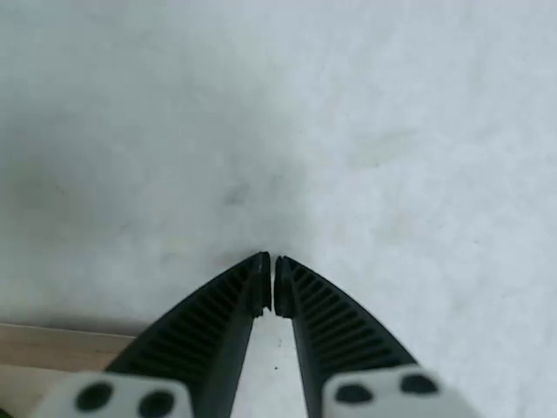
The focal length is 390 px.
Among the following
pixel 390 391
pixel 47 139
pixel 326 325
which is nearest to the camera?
pixel 390 391

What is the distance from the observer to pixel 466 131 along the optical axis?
0.384 feet

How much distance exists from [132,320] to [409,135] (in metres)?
0.117

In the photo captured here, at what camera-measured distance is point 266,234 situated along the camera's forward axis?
0.134 m

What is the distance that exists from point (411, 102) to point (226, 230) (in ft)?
0.232

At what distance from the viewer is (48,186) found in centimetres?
13.3

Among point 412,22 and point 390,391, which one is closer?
point 390,391

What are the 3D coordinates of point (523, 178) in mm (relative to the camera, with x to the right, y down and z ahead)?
(75, -7, 118)

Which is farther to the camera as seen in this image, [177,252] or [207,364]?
[177,252]

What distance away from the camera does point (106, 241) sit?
0.139 m

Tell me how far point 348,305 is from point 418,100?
0.202ft

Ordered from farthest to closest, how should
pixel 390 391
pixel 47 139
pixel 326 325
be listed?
pixel 47 139, pixel 326 325, pixel 390 391

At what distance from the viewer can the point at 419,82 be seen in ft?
0.365

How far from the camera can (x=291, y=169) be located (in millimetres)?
126

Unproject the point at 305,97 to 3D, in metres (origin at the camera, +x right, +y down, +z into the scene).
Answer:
(0.010, -0.031, 0.117)

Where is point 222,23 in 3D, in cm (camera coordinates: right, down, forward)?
(-1.4, -5.0, 11.1)

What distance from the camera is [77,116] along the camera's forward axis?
0.126m

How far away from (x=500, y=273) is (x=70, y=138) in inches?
5.76

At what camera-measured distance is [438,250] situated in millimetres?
131

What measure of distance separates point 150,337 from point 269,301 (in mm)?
41

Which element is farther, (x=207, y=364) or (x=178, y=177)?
(x=178, y=177)

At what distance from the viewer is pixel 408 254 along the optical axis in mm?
132

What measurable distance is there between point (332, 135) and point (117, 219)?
7.7 cm
